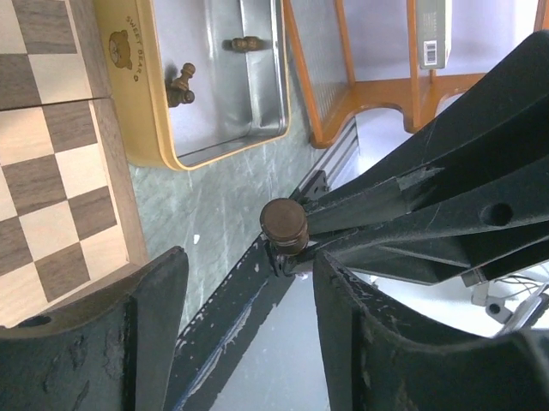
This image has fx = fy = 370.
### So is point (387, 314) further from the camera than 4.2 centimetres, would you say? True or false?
true

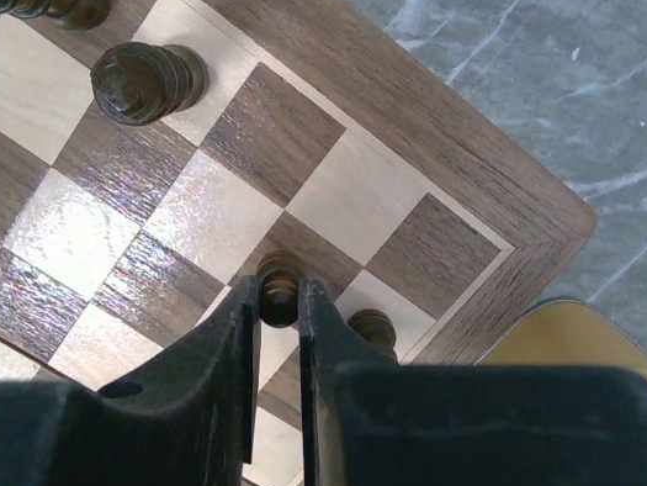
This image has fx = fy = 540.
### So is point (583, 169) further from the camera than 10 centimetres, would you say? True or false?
true

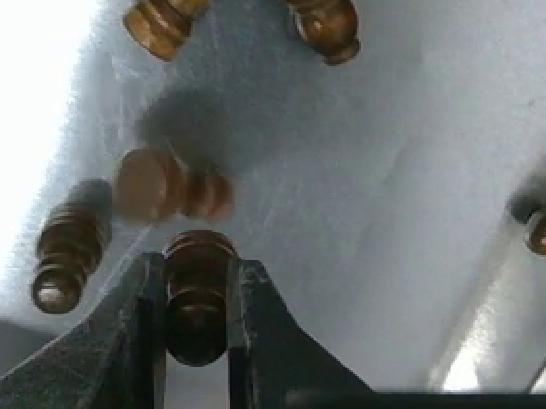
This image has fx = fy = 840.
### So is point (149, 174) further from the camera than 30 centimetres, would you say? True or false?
false

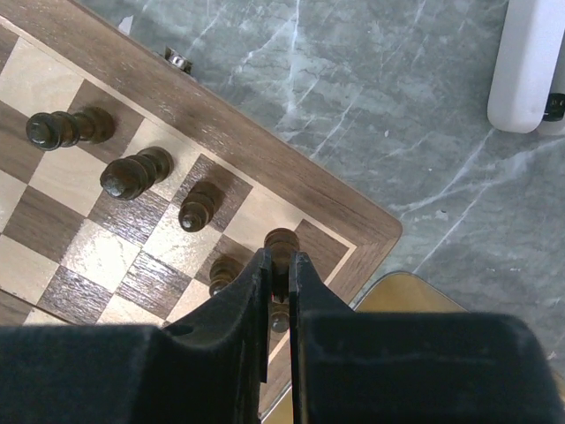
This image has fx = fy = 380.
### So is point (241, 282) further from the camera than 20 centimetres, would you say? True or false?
false

